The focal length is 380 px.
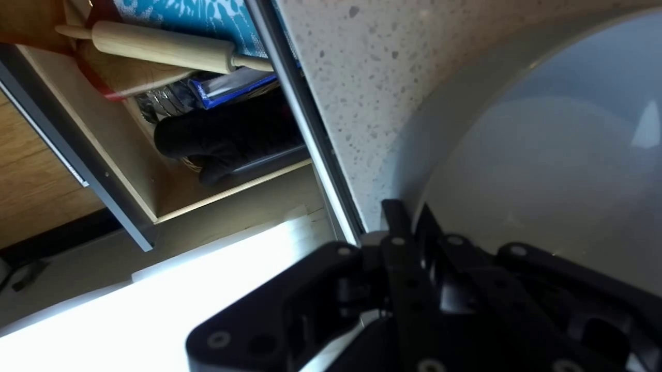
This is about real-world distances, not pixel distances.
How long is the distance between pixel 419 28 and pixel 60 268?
127.4 cm

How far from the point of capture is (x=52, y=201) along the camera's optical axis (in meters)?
1.12

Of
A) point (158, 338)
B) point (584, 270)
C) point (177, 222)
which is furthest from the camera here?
point (177, 222)

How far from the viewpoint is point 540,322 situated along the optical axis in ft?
0.27

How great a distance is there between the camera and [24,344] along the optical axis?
36.23 inches

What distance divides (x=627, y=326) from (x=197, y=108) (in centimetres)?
81.5

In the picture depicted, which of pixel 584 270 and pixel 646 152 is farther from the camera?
pixel 646 152

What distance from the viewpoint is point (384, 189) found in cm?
21.7

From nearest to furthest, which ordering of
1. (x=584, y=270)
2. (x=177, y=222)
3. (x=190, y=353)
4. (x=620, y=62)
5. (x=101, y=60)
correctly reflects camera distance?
(x=190, y=353), (x=584, y=270), (x=620, y=62), (x=101, y=60), (x=177, y=222)

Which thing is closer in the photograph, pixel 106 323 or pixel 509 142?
pixel 509 142

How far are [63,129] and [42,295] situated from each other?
604mm

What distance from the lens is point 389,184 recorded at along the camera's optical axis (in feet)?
0.71

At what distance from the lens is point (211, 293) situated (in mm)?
848

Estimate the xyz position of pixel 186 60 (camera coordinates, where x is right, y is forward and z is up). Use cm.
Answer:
(-27.0, 70.1, 23.5)

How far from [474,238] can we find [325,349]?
5.56 inches

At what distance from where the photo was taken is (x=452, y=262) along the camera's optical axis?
0.12 m

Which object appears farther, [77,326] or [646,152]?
[77,326]

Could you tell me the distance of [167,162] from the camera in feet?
3.02

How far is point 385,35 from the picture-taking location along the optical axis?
17.6 cm

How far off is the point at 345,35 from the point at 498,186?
122 millimetres

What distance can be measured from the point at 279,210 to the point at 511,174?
2.452ft

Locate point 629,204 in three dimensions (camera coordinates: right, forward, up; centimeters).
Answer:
(17.3, 22.1, -1.0)

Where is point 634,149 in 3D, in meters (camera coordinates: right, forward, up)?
(0.167, 0.211, 0.021)
